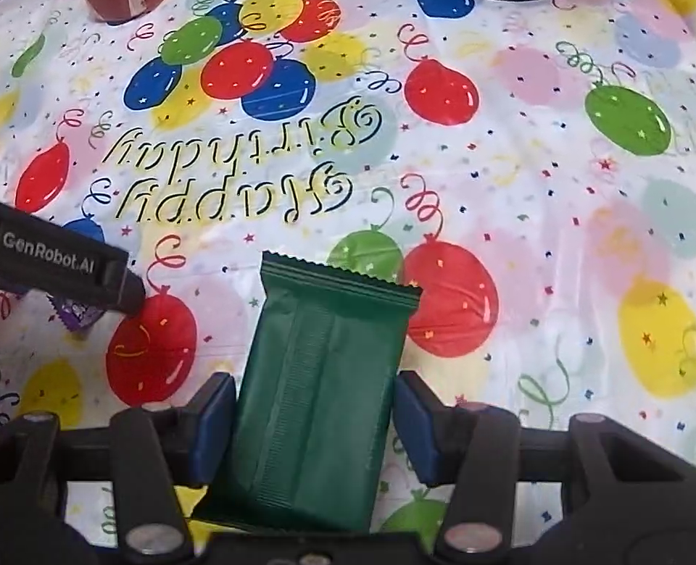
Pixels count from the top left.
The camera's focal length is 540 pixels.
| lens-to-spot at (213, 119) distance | 28 cm |
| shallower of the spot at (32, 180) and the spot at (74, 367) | the spot at (74, 367) |
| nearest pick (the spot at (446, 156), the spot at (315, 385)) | the spot at (315, 385) |
